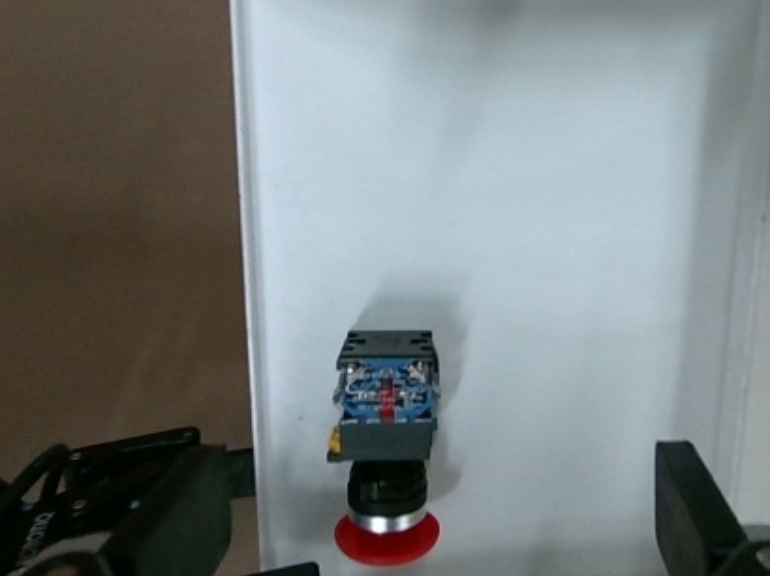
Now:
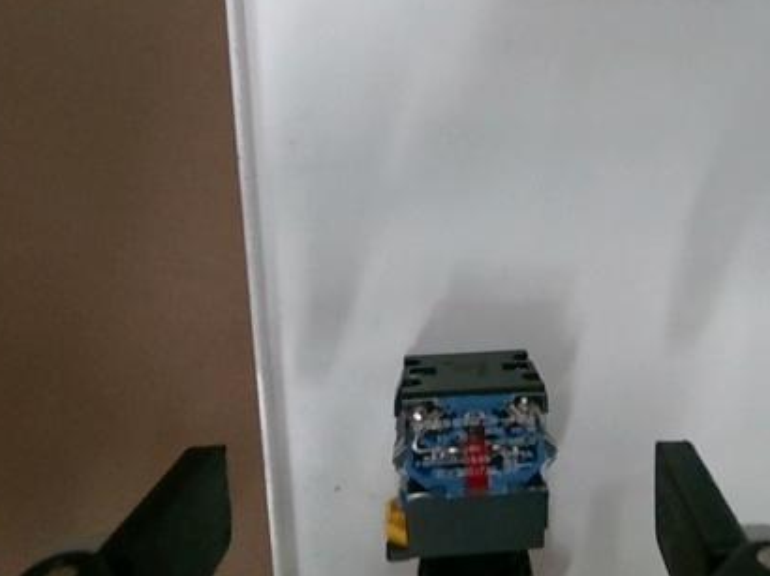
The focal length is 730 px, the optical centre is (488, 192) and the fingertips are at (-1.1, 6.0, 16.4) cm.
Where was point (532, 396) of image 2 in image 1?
[426, 361]
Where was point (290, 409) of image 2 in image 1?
[269, 364]
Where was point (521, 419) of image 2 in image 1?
[417, 375]
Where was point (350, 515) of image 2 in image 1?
[308, 435]
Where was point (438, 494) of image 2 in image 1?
[361, 420]
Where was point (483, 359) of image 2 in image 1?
[400, 335]
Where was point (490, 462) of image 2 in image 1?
[396, 401]
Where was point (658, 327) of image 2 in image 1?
[525, 316]
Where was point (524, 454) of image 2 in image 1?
[418, 398]
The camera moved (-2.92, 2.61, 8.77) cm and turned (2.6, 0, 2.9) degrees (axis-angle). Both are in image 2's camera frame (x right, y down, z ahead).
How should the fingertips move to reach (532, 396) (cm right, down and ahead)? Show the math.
In image 1: (426, 361)
Lens distortion: small
Without the rotation = (426, 361) rotated by (-2.6, 0, -2.9) degrees = (435, 399)
Shift in x = 435 − 532 = -97 px
Pixels from centre = 435 − 488 = -53 px
Depth = (focal length × move right − pixels from centre × move ahead) / shift = (730 × (-2.92) − (-53) × 8.77) / (-97) = (-2131.6 − (-464.81)) / (-97) = -1666.79 / (-97) = 17.2 cm
Right of the camera = (x − centre x) × depth / focal length = (532 − 488) × 17.2 / 730 = 1.0 cm
Down from the camera = (y − centre y) × depth / focal length = (396 − 192) × 17.2 / 730 = 4.8 cm
From the fingertips = (right, down, depth) − fingertips = (1.0, 4.8, 17.2) − (-1.1, 6.0, 16.4) = (2.1, -1.2, 0.8) cm
Would the fingertips close on that exact spot? maybe
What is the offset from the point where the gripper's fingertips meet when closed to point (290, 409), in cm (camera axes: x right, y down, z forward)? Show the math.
In image 1: (269, 364)
Lens distortion: small, but the parallax is too slight for a reliable depth
Depth ≈ 19.1 cm
Right of the camera = (x − centre x) × depth / focal length = (290 − 488) × 19.1 / 730 = -5.2 cm
Down from the camera = (y − centre y) × depth / focal length = (409 − 192) × 19.1 / 730 = 5.7 cm
From the fingertips = (right, down, depth) − fingertips = (-5.2, 5.7, 19.1) − (-1.1, 6.0, 16.4) = (-4.1, -0.3, 2.7) cm
Would the fingertips close on that exact spot? no
